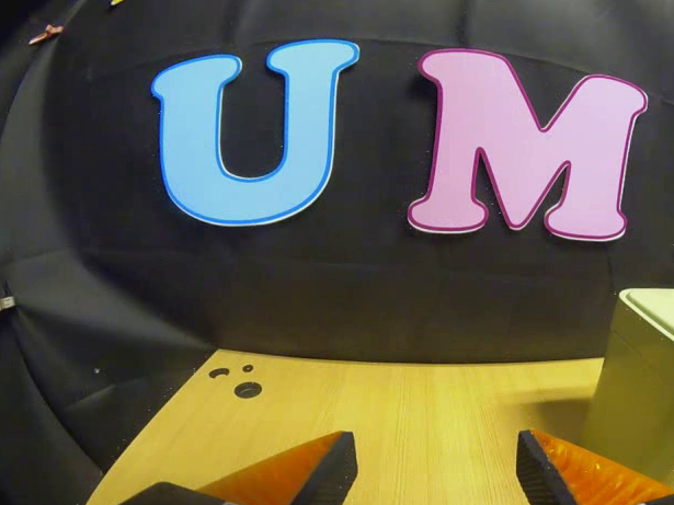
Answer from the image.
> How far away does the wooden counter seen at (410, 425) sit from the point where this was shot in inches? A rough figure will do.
19 inches
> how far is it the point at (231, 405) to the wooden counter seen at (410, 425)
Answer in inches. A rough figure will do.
13 inches
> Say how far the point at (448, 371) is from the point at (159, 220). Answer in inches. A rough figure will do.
24 inches
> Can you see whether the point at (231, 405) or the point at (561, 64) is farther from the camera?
the point at (231, 405)
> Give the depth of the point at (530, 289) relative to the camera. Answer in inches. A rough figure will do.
19 inches
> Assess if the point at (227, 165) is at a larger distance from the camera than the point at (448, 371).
no
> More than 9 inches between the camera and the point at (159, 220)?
yes
